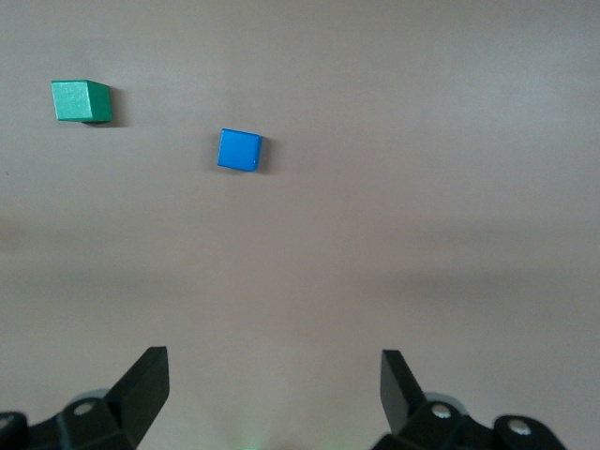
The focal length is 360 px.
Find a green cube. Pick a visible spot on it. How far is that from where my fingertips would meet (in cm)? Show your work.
Where the fingertips would meet: at (278, 358), depth ≈ 16.4 cm
Green cube: at (81, 102), depth ≈ 46.3 cm
Forward = object depth - fingertip depth = 46.3 - 16.4 = 29.9 cm
Right of the fingertips ≈ -27.4 cm
Down from the fingertips ≈ -21.9 cm
Distance = sqrt(forward^2 + right^2 + down^2) = sqrt(29.9^2 + (-27.4)^2 + (-21.9)^2) = 46.1 cm
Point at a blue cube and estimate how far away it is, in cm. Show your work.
Position in the image: (239, 151)
Edges: (219, 146), (260, 154)
Size in the image = sqrt((260 - 219)^2 + (154 - 146)^2) = 42 px
True size ≈ 5.5 cm
Depth = focal length * true size / size in the image = 360 * 5.5 / 42 = 47.1 cm
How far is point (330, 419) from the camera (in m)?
0.620
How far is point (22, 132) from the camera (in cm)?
52.1
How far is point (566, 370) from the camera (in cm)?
59.2
